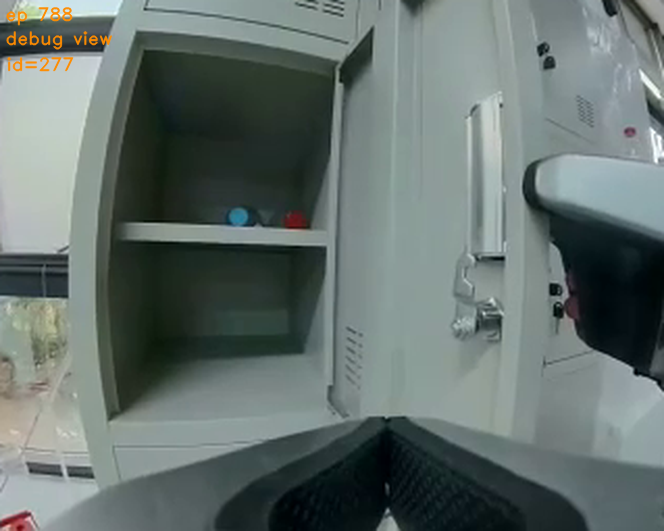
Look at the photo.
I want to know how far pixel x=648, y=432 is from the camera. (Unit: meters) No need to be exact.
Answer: 0.50 m
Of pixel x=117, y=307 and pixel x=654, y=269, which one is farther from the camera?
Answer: Pixel x=117, y=307
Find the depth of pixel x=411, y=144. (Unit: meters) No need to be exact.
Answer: 0.21 m
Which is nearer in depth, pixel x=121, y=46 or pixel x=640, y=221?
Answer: Pixel x=640, y=221
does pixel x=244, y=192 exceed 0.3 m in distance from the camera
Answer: Yes
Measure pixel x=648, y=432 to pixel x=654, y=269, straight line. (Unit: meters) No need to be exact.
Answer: 0.85 m
